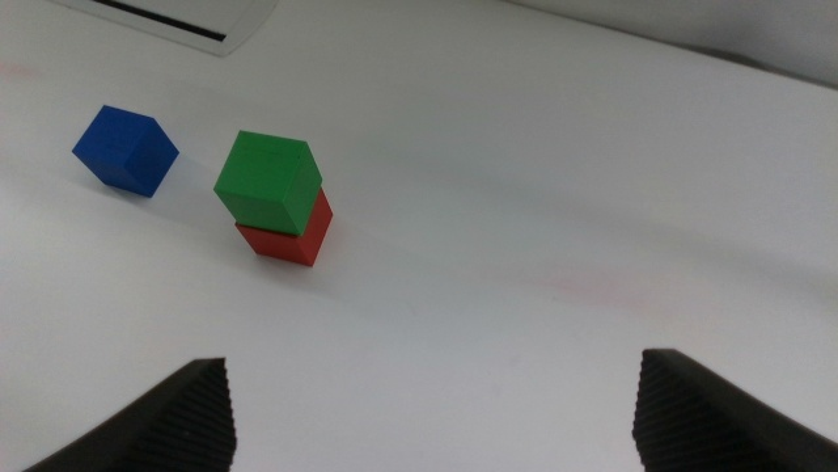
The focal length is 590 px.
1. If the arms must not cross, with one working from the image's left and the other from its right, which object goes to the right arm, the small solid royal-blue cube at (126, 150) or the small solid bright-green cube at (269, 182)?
The small solid bright-green cube.
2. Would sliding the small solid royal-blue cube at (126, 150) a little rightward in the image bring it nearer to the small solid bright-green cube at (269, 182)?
Yes.
